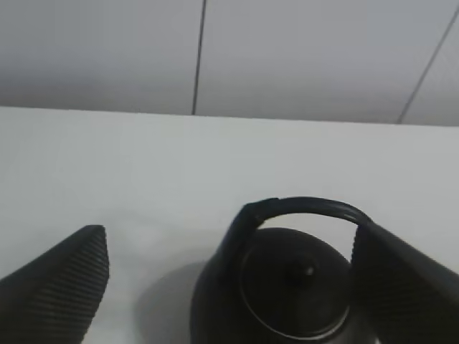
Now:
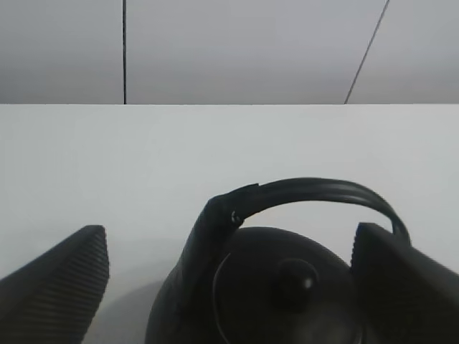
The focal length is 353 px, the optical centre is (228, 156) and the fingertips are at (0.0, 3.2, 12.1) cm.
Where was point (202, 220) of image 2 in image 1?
[237, 219]
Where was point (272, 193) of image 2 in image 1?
[286, 205]
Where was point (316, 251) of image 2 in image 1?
[319, 247]
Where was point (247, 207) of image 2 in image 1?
[268, 213]
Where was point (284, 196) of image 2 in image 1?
[295, 208]
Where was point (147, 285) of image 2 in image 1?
[194, 263]
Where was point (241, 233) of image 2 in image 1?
[262, 232]
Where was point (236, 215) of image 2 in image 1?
[259, 217]
